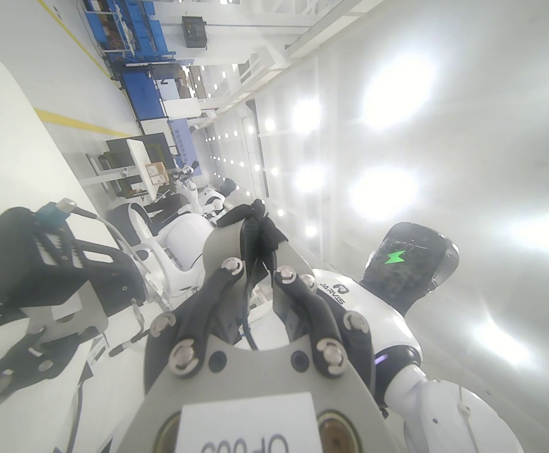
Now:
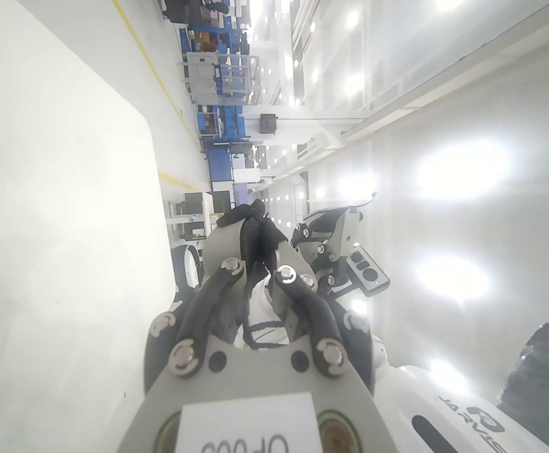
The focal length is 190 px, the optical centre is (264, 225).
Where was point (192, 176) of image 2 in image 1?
[109, 115]
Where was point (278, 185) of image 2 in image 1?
[223, 119]
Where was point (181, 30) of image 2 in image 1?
out of view
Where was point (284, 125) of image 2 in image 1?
[217, 35]
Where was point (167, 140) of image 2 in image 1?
[53, 63]
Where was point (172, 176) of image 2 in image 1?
[80, 120]
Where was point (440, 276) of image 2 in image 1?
[370, 195]
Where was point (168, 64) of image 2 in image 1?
out of view
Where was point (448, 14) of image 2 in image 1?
out of view
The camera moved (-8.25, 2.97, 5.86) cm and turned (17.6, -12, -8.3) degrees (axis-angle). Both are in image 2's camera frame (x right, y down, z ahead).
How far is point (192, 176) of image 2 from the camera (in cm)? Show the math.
In image 1: (109, 115)
Lens distortion: small
Corrected for the turn = (109, 115) rotated by (-17.6, 12, 8.3) degrees = (189, 177)
Parallax in x = 189 − 192 = -3 px, too small to triangulate
Depth by eye ≈ 443.5 cm
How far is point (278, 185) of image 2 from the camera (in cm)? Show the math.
In image 1: (223, 119)
Lens distortion: small
Corrected for the turn = (223, 119) rotated by (-17.6, 12, 8.3) degrees = (276, 186)
Parallax in x = 276 − 278 = -2 px, too small to triangulate
Depth by eye ≈ 782.2 cm
